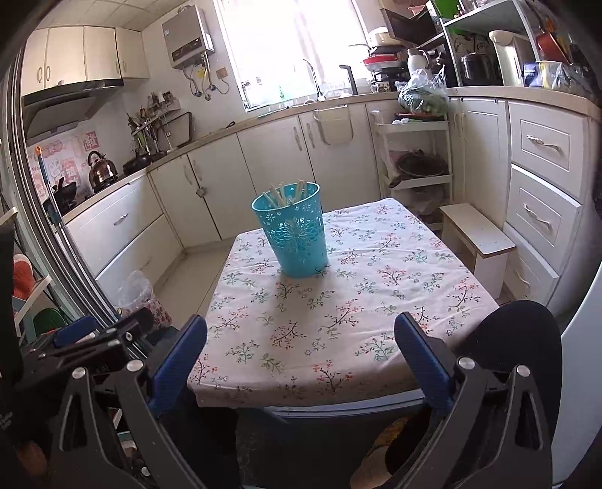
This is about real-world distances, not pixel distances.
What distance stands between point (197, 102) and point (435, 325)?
81.64 inches

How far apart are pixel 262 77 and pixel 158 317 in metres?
1.805

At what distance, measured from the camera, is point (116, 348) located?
0.083 metres

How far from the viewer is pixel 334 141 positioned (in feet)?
3.503

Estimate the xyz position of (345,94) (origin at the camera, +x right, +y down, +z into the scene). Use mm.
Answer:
(318, -1122, 1353)

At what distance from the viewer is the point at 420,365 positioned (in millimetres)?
80

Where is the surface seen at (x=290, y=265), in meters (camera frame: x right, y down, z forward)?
(-0.021, 0.026, 0.445)

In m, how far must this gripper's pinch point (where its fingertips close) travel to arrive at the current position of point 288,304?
0.283

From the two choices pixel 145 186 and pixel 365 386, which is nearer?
pixel 365 386

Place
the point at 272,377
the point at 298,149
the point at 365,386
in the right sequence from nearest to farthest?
the point at 365,386 < the point at 272,377 < the point at 298,149

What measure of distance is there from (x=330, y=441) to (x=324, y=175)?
124.7 centimetres

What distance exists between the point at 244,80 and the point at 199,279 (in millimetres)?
1552

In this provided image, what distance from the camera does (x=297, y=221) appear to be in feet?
1.273

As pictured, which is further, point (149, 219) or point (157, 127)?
point (157, 127)

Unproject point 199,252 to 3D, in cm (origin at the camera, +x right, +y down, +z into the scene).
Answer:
(-78.6, 0.3, 166.4)

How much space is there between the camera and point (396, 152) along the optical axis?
3.556ft

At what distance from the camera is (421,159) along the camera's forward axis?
103.7 centimetres

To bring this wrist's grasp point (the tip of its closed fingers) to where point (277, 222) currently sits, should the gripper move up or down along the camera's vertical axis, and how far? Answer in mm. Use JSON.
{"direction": "up", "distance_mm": 86}

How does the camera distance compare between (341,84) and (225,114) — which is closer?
(341,84)

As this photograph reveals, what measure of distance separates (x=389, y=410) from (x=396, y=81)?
1634 mm

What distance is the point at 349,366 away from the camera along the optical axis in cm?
26.8

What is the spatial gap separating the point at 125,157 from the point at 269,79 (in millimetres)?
1435

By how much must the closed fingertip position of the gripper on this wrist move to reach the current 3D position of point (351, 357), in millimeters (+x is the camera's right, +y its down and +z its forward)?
(66, 104, 150)

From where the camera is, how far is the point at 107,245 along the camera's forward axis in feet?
3.136

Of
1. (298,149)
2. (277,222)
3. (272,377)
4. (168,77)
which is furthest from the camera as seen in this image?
(168,77)

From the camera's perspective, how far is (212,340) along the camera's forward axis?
361mm

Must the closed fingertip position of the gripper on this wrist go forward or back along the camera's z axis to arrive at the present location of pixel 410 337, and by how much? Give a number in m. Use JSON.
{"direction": "back", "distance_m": 0.036}
